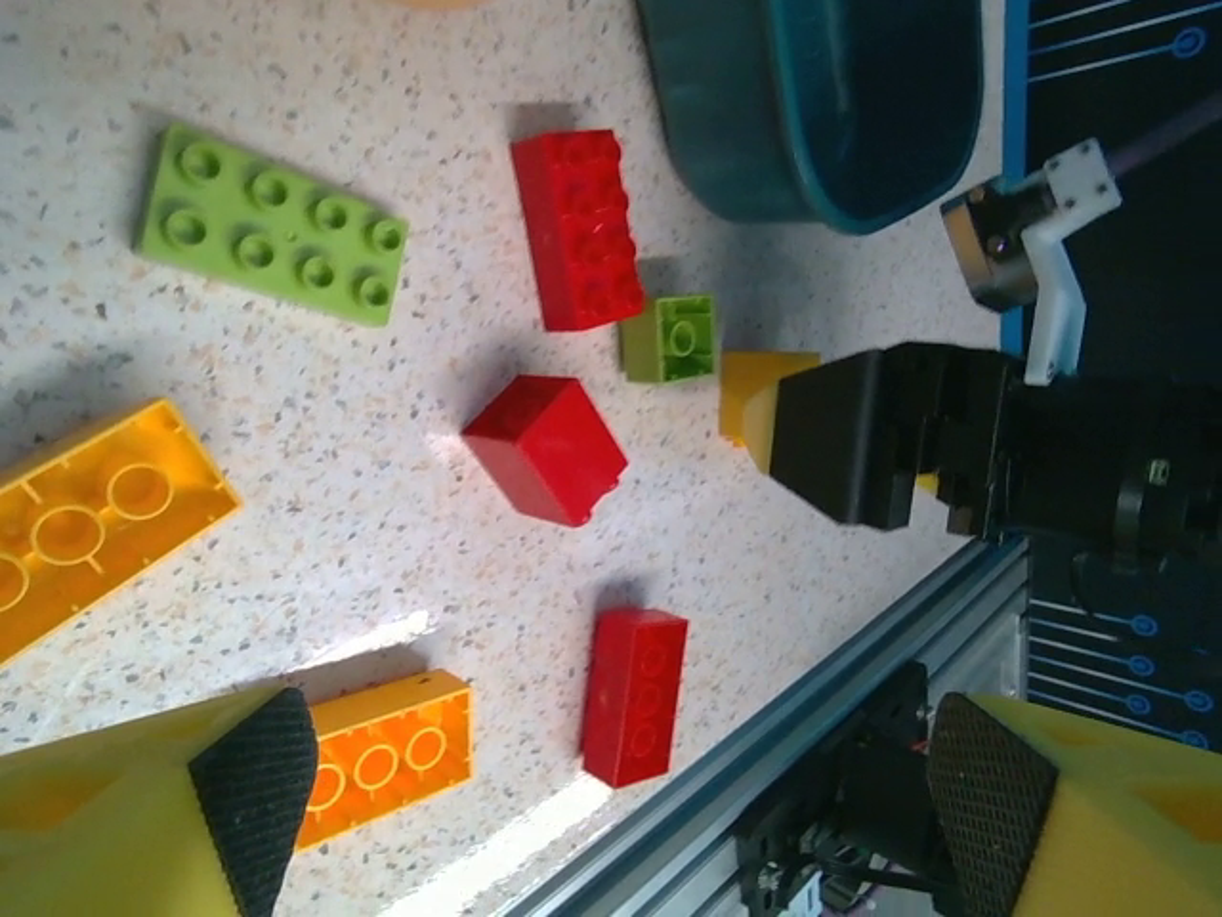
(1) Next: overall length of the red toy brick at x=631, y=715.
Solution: 0.067 m
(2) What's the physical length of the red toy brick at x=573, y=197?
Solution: 0.062 m
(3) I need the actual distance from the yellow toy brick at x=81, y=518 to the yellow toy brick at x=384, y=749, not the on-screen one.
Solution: 0.102 m
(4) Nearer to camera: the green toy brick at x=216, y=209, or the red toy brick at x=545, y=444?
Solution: the green toy brick
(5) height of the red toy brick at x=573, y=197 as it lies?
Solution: 0.023 m
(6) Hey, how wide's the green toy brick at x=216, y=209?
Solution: 0.033 m
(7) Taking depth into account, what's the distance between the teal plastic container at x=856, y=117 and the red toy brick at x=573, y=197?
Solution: 0.196 m
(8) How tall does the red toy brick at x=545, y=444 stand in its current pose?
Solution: 0.031 m
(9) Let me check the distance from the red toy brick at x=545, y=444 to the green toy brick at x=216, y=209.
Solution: 0.107 m
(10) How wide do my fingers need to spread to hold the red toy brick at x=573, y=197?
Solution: 0.035 m
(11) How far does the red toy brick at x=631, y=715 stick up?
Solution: 0.024 m
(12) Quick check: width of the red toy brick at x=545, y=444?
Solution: 0.041 m
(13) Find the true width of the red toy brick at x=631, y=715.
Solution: 0.036 m
